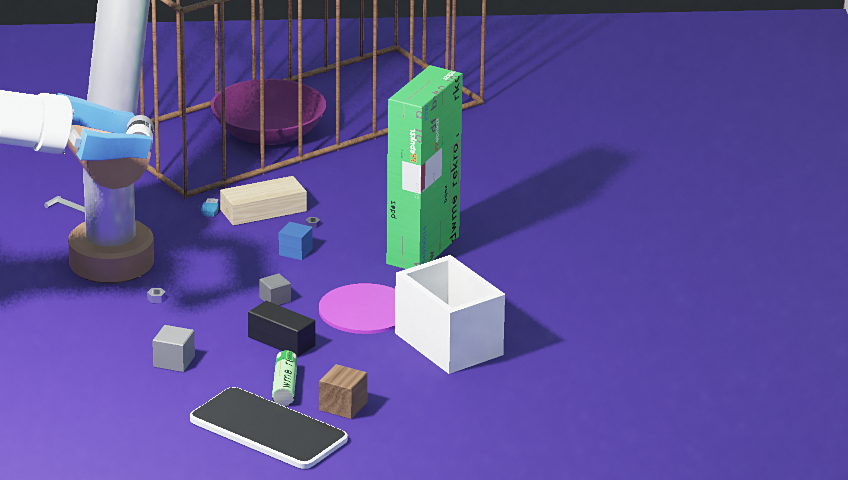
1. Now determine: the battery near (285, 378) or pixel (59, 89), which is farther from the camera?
pixel (59, 89)
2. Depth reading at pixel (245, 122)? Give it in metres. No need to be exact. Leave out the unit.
3.8
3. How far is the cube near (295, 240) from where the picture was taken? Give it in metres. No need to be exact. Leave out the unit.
3.6
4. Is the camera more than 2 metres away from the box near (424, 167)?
Yes
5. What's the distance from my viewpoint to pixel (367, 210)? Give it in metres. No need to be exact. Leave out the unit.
3.7
